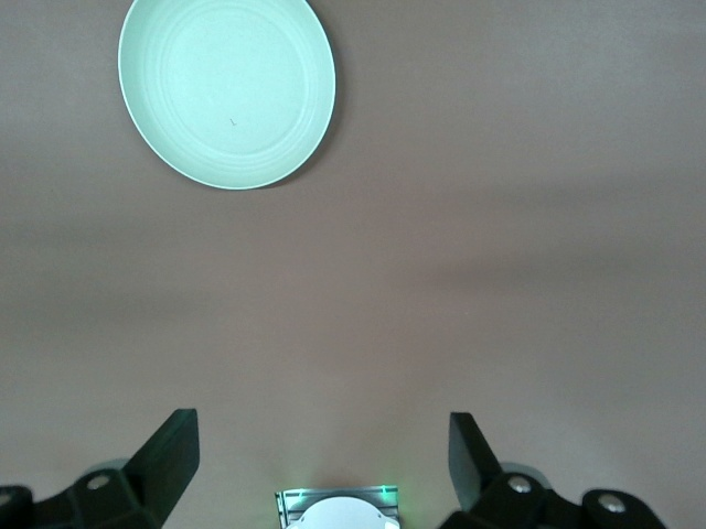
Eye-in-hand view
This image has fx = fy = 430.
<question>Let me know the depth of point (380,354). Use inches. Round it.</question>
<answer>Depth: 23 in.</answer>
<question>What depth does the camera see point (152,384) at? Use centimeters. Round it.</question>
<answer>I'd say 60 cm.</answer>
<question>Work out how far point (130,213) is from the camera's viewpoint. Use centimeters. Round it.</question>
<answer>About 51 cm from the camera.</answer>
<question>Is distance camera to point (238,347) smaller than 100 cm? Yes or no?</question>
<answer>Yes.</answer>
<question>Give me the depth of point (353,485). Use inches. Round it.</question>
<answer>Estimated at 26 in.</answer>
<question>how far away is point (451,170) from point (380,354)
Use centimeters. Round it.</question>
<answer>It comes to 26 cm.</answer>
